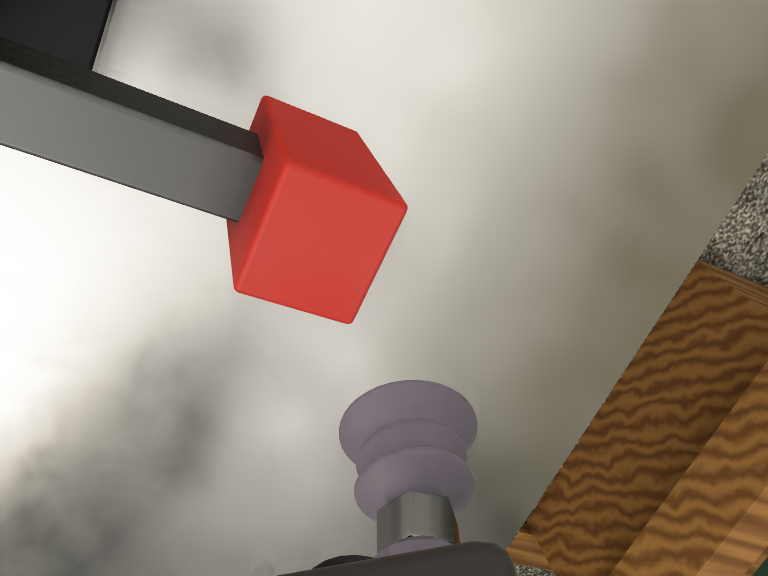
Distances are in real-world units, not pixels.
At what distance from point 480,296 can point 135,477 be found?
0.846 ft

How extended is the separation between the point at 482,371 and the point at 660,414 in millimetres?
1152

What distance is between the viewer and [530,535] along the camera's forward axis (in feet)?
5.827

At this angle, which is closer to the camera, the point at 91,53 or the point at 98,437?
the point at 91,53

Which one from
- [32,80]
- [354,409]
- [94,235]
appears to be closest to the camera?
[354,409]

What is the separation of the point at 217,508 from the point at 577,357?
0.906 feet

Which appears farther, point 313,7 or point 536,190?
point 536,190

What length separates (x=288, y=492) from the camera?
1.721 ft

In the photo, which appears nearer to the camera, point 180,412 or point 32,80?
point 32,80

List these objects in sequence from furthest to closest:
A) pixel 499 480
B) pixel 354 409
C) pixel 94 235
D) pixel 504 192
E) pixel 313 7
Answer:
pixel 499 480 → pixel 504 192 → pixel 94 235 → pixel 313 7 → pixel 354 409

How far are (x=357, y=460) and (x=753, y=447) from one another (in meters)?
1.283

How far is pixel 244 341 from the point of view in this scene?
1.506ft

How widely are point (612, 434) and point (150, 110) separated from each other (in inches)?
61.83

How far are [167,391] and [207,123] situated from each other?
0.264 metres

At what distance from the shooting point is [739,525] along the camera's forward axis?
1.213 metres

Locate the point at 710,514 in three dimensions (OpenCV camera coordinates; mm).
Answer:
(559, 388, 1261)

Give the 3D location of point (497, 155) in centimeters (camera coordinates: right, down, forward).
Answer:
(6.8, -7.9, 43.9)

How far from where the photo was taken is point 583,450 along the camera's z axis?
1.704 metres

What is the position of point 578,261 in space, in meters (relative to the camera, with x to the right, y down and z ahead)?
(0.129, -0.018, 0.488)

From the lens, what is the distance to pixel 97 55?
318 millimetres

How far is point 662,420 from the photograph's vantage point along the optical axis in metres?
1.519

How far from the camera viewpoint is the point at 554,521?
1.723 meters

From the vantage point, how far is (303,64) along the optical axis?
1.276ft
